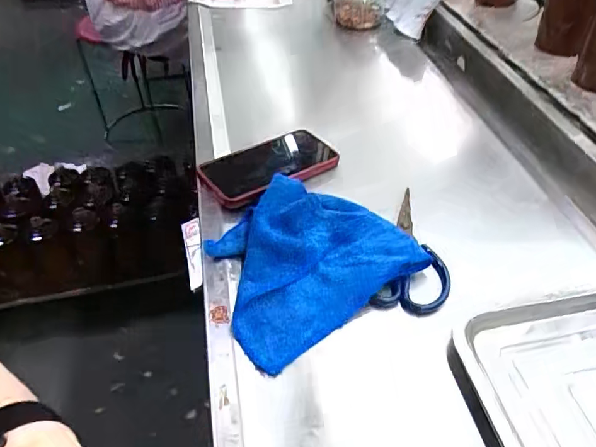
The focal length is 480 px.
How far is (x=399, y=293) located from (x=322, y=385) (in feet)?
0.38

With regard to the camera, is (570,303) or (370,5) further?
(370,5)

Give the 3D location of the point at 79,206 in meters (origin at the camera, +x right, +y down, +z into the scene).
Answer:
(-0.540, -0.043, 1.198)

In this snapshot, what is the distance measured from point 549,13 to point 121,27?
103.7 cm

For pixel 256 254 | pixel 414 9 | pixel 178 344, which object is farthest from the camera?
pixel 178 344

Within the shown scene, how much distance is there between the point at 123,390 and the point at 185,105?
108.5 cm

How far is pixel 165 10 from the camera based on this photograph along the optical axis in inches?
45.67

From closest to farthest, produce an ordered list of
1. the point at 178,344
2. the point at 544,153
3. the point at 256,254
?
the point at 256,254
the point at 544,153
the point at 178,344

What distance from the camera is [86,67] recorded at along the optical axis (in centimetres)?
182.4

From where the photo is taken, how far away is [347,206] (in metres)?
0.53

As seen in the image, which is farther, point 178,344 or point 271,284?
point 178,344

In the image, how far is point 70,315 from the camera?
47.32 inches

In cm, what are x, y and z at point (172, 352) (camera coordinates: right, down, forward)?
(-30.9, 31.7, 119.1)

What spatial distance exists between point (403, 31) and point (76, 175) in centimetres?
89.5

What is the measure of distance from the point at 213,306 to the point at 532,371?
282 mm

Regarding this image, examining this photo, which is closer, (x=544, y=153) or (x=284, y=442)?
(x=284, y=442)

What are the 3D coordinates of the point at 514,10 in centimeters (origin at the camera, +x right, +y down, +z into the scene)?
(46.5, -45.8, 104.0)

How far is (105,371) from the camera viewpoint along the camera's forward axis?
1.16 meters

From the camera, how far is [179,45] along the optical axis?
3.954ft

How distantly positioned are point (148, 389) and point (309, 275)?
0.86 meters

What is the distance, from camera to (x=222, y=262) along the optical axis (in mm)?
478

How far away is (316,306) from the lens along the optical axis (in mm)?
445

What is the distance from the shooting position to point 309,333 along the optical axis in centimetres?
42.9
